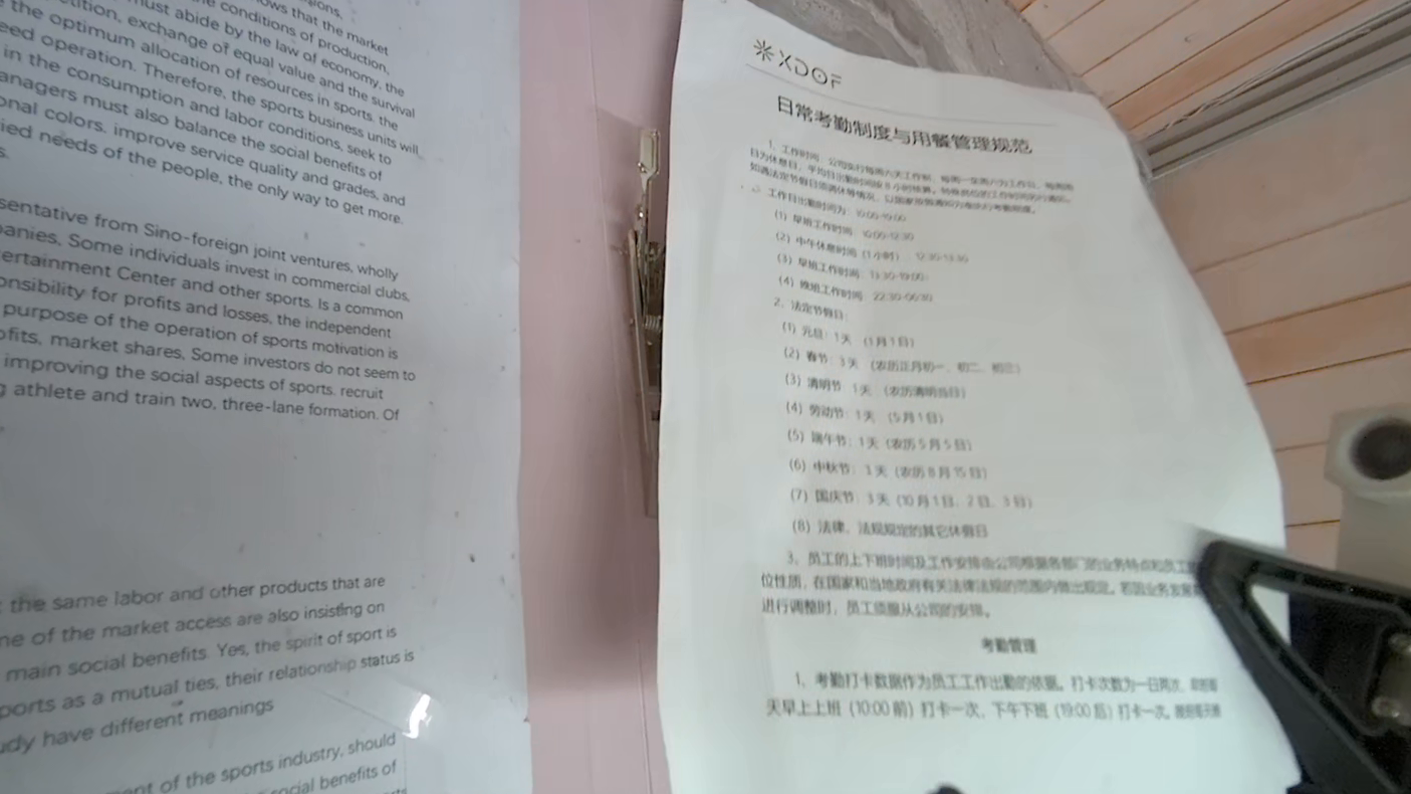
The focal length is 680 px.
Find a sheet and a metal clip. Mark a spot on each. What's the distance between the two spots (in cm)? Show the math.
Sheet: pixel (964, 444), depth ≈ 23.6 cm
Metal clip: pixel (643, 252), depth ≈ 25.0 cm
Difference in the image plane ≈ 13.2 cm
Depth difference = 25.0 − 23.6 = 1.4 cm
Total distance = √(difference in the image plane² + depth difference²) = √(13.2² + 1.4²) = 13.3 cm
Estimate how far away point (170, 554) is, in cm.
15.4
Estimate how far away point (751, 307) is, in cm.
24.7
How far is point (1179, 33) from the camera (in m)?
0.639
